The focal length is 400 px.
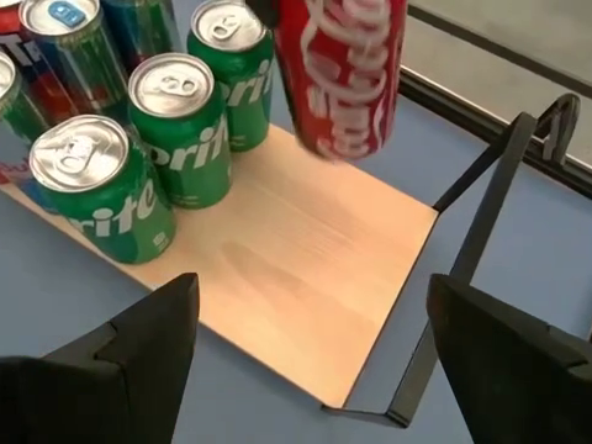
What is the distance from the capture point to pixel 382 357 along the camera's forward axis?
352 mm

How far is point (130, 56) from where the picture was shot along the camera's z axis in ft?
1.019

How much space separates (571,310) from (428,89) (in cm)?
27.6

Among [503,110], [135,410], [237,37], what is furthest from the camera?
[503,110]

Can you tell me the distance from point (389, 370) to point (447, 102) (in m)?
0.304

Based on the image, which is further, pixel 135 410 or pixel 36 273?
pixel 36 273

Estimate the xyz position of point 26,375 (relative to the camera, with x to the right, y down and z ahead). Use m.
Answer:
(-0.031, 0.018, 0.044)

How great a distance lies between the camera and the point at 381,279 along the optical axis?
13.35 inches

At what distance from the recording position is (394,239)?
355mm

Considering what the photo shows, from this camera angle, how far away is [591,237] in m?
0.425

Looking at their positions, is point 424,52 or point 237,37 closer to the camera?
point 237,37

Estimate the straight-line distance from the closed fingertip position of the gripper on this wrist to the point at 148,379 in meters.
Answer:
0.050

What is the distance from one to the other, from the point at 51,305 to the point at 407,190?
0.362m

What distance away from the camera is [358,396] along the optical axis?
0.336 m

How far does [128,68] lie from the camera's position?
32.1cm

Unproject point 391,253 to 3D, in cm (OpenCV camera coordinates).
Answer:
(8.3, 2.7, 35.0)

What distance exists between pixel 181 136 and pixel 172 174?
45 millimetres

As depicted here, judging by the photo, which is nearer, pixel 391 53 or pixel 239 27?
pixel 391 53

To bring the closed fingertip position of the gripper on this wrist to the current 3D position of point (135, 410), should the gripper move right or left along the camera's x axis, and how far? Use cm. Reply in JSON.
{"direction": "left", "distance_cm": 3.5}

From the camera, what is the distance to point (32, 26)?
257 mm

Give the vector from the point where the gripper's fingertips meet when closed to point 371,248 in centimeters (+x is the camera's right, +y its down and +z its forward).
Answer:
(5.9, 0.4, 24.1)

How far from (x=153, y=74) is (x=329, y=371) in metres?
0.246

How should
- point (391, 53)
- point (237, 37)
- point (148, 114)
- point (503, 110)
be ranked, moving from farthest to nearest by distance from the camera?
point (503, 110), point (237, 37), point (148, 114), point (391, 53)

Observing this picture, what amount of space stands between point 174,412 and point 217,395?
0.260 m

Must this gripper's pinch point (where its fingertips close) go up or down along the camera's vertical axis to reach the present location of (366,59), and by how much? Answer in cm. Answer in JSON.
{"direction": "up", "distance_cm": 9.3}

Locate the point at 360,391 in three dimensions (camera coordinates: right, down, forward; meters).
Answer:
(0.054, 0.144, 0.339)

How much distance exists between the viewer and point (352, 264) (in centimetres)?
34.2
